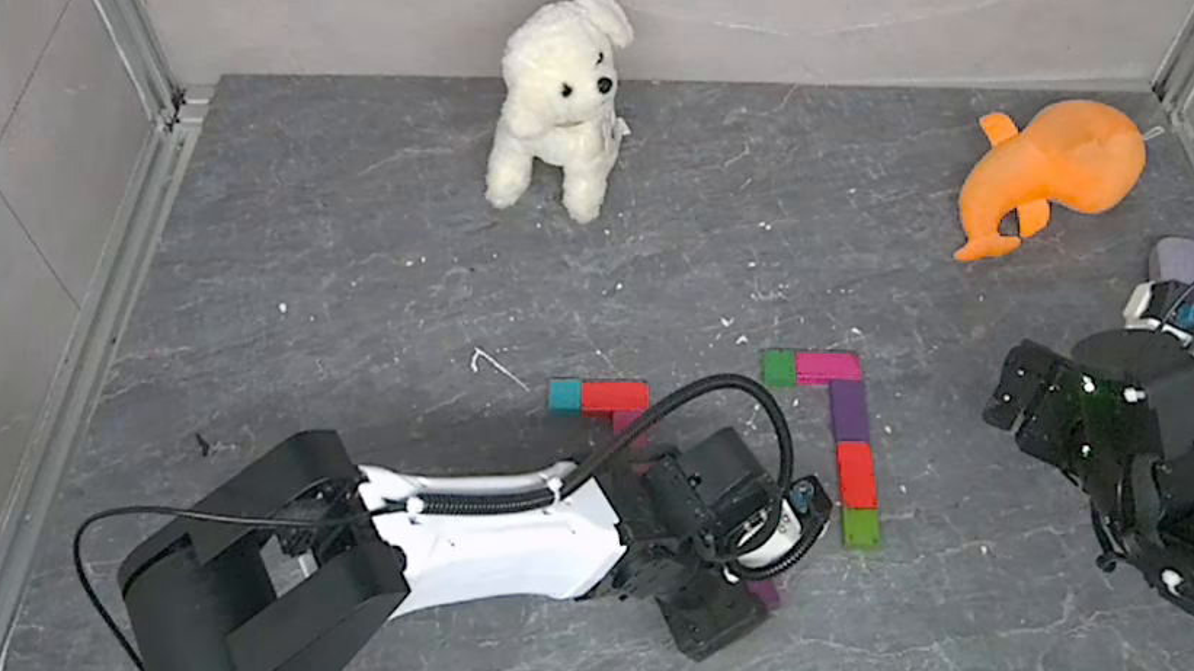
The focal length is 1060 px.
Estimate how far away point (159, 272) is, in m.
1.085
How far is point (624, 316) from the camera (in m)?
1.048
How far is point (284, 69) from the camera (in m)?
1.252
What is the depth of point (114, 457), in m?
0.953
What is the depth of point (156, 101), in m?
1.245
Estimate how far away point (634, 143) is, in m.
1.188
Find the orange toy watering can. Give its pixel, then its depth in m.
(1085, 156), 1.074 m
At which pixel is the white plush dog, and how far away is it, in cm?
(560, 86), 98.5 cm
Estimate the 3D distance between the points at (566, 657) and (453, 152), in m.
0.552
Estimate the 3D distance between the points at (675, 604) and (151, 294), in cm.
62.5
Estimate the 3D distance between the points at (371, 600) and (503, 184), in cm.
68.7
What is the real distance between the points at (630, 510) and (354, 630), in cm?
21.8
